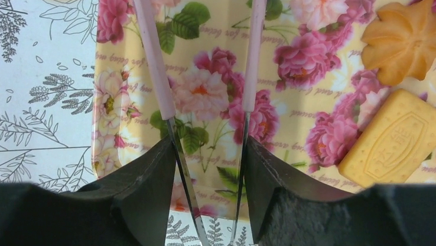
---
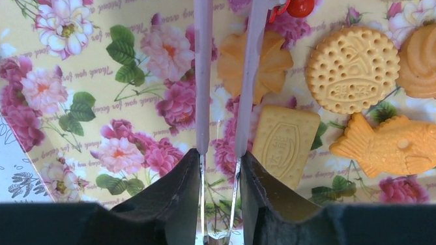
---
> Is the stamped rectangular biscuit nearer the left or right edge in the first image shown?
Right.
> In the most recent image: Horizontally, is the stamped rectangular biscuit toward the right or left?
Right.
